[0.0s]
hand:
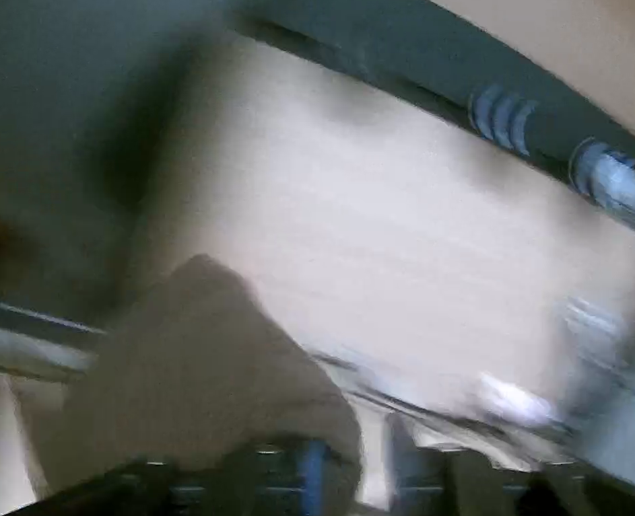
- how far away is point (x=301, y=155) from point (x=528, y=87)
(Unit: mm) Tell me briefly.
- Roughly 206 mm.
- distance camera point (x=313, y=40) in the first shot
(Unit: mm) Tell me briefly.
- About 362 mm from the camera.
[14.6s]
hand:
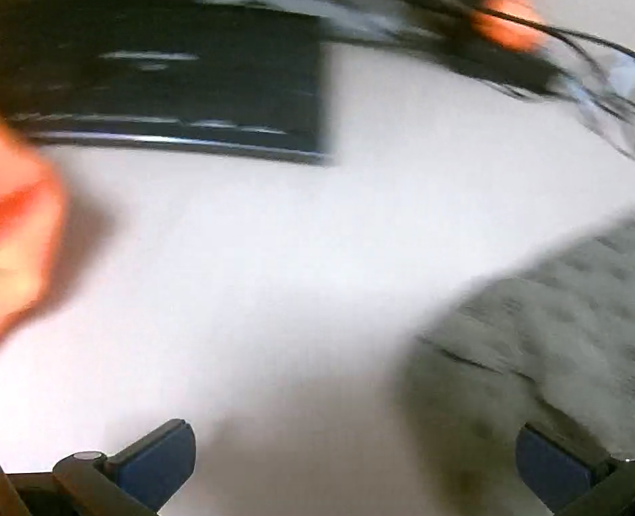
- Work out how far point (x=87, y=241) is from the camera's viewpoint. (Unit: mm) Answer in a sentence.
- The depth is 225 mm.
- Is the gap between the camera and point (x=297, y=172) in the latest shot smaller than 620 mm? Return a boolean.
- true
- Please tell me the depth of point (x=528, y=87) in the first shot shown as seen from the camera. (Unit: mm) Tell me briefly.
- Approximately 392 mm.
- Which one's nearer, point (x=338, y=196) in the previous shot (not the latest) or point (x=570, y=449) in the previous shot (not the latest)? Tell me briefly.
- Going with point (x=338, y=196) in the previous shot (not the latest).
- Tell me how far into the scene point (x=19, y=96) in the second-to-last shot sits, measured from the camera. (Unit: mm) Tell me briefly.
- Estimated at 336 mm.
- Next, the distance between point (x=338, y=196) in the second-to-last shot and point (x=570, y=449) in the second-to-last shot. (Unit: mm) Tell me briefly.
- roughly 424 mm
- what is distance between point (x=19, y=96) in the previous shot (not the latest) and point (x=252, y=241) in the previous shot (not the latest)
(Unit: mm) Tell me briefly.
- Roughly 238 mm.
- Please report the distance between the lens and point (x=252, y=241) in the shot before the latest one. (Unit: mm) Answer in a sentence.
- The depth is 429 mm.
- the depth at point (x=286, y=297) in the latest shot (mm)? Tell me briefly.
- 226 mm, roughly.
